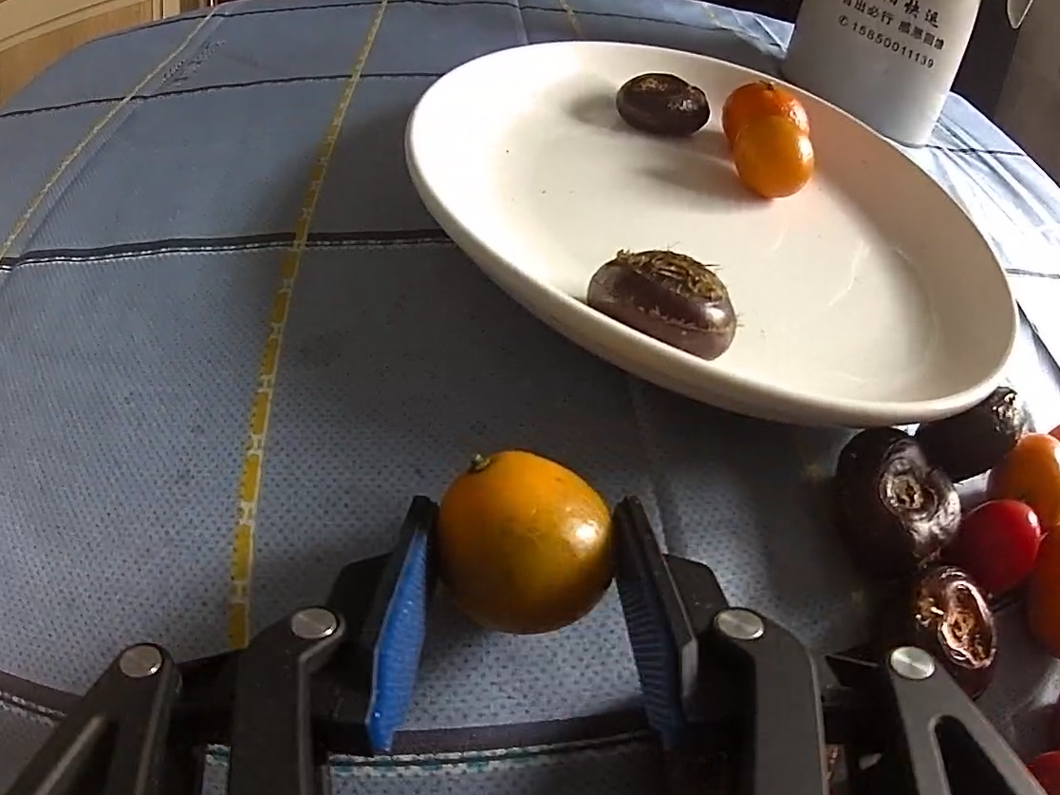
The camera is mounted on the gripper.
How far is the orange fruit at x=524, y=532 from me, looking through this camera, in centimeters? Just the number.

10.2

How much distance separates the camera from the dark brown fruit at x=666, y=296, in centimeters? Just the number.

14.3

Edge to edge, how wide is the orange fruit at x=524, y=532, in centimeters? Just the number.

3.3

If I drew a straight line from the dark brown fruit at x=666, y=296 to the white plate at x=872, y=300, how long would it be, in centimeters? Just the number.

12.1

